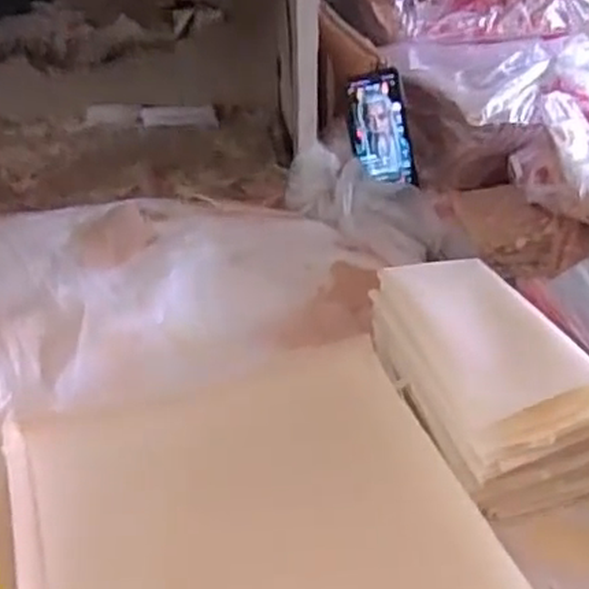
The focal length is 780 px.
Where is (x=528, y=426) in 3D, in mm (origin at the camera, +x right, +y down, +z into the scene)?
(178, 101, 575)

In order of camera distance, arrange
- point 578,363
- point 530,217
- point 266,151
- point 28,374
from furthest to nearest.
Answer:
point 266,151 → point 530,217 → point 28,374 → point 578,363

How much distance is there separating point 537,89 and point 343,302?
40.7 centimetres

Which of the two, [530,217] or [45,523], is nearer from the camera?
[45,523]

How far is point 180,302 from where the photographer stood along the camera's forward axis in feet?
2.713

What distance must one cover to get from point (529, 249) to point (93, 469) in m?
0.522

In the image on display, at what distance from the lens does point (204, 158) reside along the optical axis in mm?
1193

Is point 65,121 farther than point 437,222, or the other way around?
point 65,121

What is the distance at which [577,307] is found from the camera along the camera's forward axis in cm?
74.4

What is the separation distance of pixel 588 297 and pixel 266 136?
72.1 centimetres

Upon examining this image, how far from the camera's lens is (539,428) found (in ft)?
1.880

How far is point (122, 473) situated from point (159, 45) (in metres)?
0.876

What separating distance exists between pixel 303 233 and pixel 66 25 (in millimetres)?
1027

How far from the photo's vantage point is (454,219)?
3.076 feet

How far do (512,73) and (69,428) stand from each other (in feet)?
2.329

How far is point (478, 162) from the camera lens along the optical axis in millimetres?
976

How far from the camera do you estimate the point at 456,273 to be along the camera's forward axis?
2.461 feet

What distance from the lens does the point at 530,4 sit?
1243 mm

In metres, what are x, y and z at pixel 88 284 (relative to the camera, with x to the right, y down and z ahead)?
(-0.214, -0.009, 0.837)

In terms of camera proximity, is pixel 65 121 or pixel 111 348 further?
pixel 65 121

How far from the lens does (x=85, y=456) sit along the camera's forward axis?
65.4 cm

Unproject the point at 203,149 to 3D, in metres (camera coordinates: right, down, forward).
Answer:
(-0.135, -0.215, 1.207)

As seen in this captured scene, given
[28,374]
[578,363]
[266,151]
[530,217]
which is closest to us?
[578,363]
